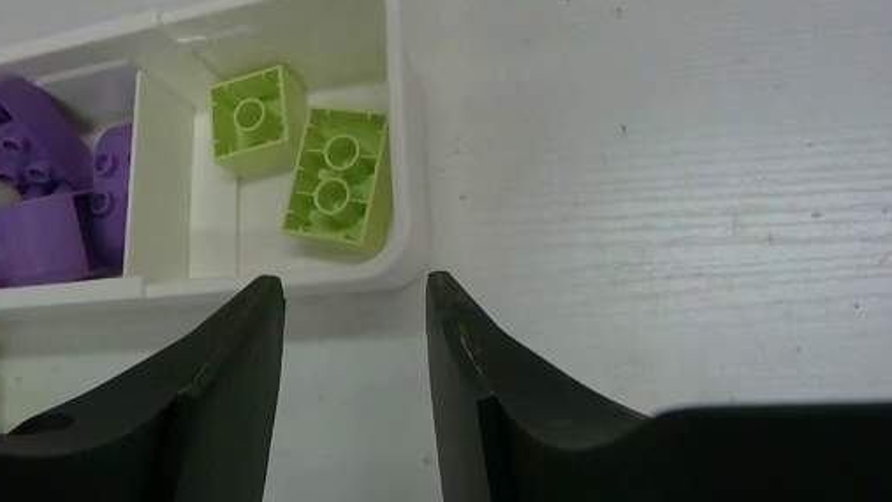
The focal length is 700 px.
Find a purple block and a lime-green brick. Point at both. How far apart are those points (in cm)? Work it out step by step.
Purple block: at (13, 127), depth ≈ 26.4 cm
Lime-green brick: at (342, 180), depth ≈ 24.0 cm
Offset in the image plane ≈ 12.9 cm
Depth offset = 26.4 − 24.0 = 2.4 cm
Distance = √(offset in the image plane² + depth offset²) = √(12.9² + 2.4²) = 13.1 cm
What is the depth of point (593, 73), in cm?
24.6
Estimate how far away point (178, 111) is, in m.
0.280
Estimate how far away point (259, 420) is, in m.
0.118
